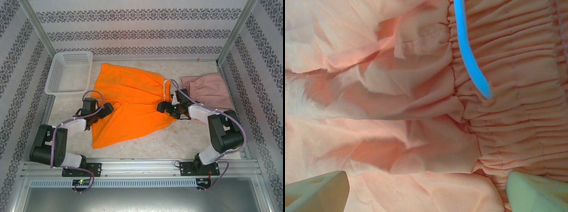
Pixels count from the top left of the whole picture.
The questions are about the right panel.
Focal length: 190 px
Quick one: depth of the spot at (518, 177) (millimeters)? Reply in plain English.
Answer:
From where the picture was taken, the spot at (518, 177) is about 85 mm away.
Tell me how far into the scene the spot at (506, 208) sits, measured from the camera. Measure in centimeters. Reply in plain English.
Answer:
The depth of the spot at (506, 208) is 10 cm.
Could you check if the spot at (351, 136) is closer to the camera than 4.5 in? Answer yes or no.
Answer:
No
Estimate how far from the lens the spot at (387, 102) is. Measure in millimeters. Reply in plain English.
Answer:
Looking through the camera, the spot at (387, 102) is about 114 mm away.
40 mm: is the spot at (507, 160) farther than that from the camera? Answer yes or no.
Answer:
Yes
